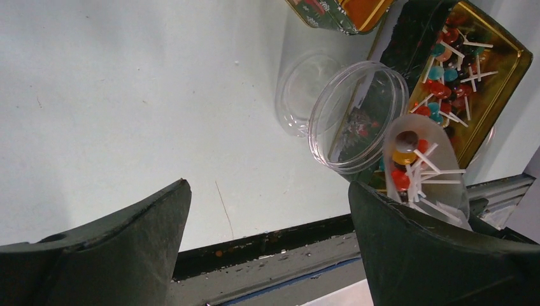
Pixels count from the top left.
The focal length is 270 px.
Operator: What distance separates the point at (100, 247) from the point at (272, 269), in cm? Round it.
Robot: 28 centimeters.
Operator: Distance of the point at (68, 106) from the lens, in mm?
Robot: 160 millimeters.
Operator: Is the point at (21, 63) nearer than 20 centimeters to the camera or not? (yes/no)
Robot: Yes.
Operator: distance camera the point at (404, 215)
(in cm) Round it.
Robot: 9 centimeters.
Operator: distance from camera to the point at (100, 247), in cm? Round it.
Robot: 7 centimeters.
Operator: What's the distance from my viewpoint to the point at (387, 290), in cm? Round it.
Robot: 10 centimeters.
